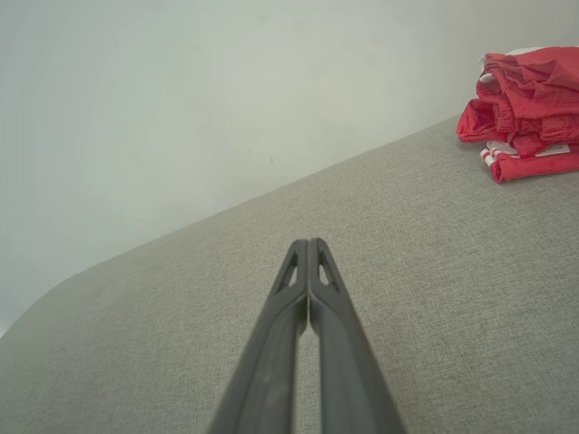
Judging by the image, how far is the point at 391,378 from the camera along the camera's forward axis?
0.167 m

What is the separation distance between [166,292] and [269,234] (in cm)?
13.1

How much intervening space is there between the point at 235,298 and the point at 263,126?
41.5 cm

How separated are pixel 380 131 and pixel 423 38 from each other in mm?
176

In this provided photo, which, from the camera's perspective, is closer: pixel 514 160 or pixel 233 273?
pixel 514 160

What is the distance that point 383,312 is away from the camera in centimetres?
20.0

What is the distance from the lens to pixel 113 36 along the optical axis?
54.6 centimetres

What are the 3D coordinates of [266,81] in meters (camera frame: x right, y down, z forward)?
(-0.042, -0.254, 0.561)

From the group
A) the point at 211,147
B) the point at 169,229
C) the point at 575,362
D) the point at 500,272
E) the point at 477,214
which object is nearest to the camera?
the point at 575,362

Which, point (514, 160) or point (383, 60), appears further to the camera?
point (383, 60)

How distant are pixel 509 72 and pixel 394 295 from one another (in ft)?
0.720

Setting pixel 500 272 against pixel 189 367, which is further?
pixel 189 367

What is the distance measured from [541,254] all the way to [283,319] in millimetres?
196

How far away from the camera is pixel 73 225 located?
0.784 m

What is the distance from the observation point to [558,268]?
16.6 cm

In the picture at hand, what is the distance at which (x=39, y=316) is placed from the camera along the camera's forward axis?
50.7cm

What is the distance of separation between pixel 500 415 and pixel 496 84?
291 mm

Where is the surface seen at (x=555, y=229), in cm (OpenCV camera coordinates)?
(18.2, 0.9, 18.5)

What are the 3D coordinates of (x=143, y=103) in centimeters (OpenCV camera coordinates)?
(-28.5, -22.3, 60.5)

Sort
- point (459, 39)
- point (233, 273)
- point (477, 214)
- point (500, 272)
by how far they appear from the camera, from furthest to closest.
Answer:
1. point (459, 39)
2. point (233, 273)
3. point (477, 214)
4. point (500, 272)

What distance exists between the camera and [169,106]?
0.605 m

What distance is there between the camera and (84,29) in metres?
0.545

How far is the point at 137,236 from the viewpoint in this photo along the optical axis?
782mm
